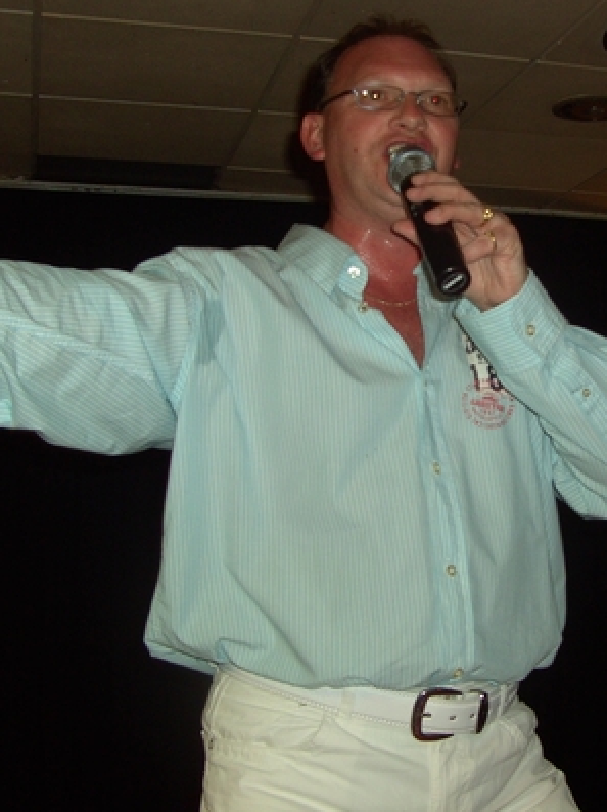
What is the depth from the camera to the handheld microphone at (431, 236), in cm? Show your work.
Edges: (403, 145), (450, 300)
True span parallel to the image plane ≈ 16.9 cm
Apparent span = √((450 - 403)² + (300 - 145)²) = 162 px
Focal length ≈ 1310 px
Depth = focal length × true span / apparent span = 1310 × 16.9 / 162 = 136.7 cm
